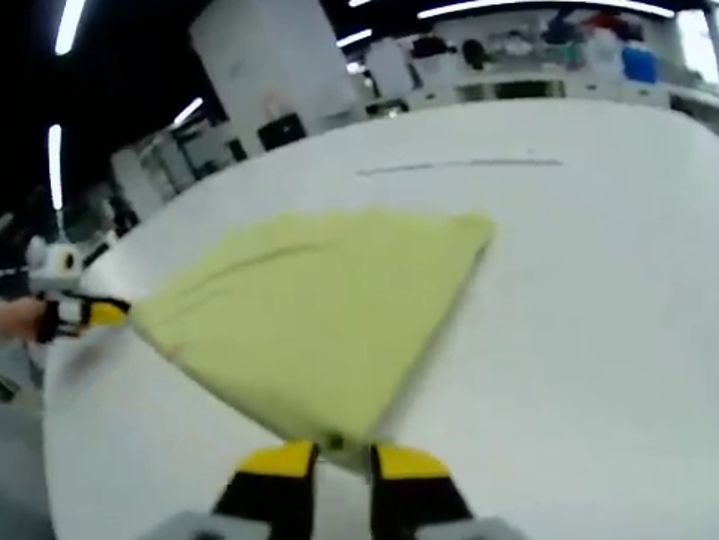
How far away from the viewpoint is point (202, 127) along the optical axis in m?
4.535

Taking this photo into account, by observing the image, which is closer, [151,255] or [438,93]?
[151,255]

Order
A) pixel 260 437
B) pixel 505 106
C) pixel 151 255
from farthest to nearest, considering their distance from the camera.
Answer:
pixel 505 106
pixel 151 255
pixel 260 437

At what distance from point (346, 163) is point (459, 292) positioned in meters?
0.453

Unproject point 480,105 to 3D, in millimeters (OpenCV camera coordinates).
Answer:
(349, -473, 763)

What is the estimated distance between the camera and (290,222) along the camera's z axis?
37.8 centimetres

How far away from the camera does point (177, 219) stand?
84.5cm

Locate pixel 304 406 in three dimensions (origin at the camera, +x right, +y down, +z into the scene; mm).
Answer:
(-26, 64, 137)

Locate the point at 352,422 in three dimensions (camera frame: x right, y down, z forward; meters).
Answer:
(-0.002, 0.065, 0.124)

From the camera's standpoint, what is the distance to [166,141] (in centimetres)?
472.1

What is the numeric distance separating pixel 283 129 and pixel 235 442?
2752 mm

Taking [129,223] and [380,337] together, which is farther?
[129,223]

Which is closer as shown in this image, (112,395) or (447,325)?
(447,325)

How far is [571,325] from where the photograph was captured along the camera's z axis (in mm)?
136

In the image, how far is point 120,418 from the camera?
182mm

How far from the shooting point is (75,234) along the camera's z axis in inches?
147.63

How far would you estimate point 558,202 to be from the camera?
9.27 inches

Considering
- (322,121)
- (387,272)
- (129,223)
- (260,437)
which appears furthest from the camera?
(129,223)

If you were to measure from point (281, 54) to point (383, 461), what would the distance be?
306.8 cm

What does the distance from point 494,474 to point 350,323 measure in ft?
0.392

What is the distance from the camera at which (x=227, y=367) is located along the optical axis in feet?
0.630

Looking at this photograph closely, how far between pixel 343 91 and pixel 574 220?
2.684 m

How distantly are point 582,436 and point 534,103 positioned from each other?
0.838 metres
